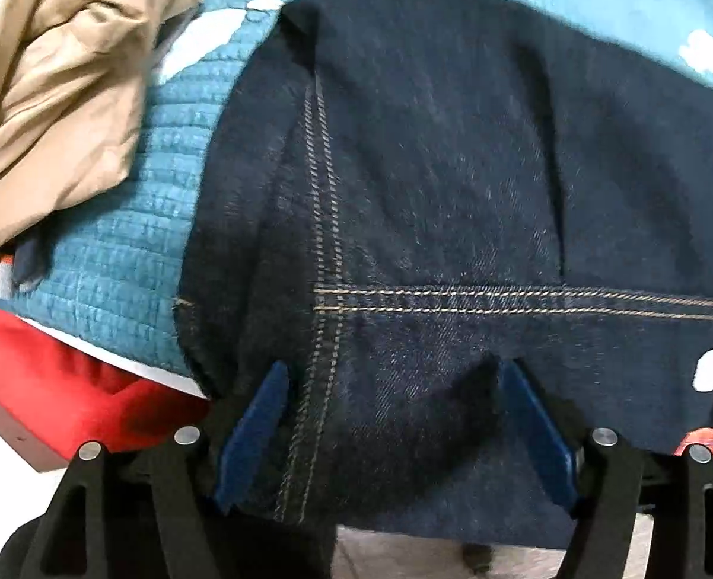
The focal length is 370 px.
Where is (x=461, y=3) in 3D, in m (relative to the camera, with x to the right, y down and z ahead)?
(0.044, -0.131, 0.124)

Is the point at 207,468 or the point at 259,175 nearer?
the point at 207,468

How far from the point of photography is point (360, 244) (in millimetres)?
129

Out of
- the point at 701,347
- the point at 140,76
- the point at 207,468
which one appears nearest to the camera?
the point at 207,468

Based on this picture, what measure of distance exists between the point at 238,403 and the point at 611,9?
394 millimetres

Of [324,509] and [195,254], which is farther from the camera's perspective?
[195,254]

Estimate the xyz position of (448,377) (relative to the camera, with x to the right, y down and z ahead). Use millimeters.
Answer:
(31, 31, 120)

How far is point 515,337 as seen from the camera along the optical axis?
0.398 feet

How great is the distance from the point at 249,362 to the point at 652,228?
172 millimetres

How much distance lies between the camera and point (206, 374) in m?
0.137

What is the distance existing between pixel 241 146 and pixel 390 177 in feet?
0.218

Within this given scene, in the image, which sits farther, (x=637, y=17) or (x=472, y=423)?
(x=637, y=17)

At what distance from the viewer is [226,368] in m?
0.137

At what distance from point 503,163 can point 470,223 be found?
2.8 centimetres

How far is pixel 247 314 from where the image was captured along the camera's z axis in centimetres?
13.3

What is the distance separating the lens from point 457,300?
0.409 feet

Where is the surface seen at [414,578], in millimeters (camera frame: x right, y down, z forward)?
(87, 532, 506)

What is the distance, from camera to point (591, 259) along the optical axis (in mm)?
119

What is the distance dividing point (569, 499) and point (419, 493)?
0.224 feet

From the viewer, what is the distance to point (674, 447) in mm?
104

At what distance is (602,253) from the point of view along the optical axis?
0.388ft

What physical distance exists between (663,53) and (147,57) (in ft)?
1.273

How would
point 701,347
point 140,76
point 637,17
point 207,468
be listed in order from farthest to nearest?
point 637,17, point 140,76, point 701,347, point 207,468
